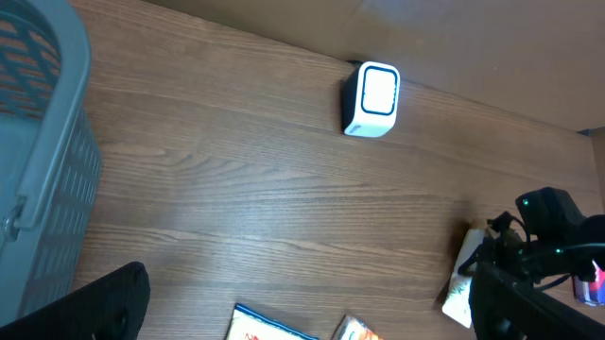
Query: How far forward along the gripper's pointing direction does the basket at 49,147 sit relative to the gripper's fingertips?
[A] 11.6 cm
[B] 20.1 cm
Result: [A] 11.6 cm
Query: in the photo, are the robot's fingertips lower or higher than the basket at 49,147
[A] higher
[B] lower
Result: [B] lower
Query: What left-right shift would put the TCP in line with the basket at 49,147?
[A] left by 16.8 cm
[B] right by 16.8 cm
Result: [A] left by 16.8 cm
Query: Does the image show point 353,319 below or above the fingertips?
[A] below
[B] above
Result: [A] below
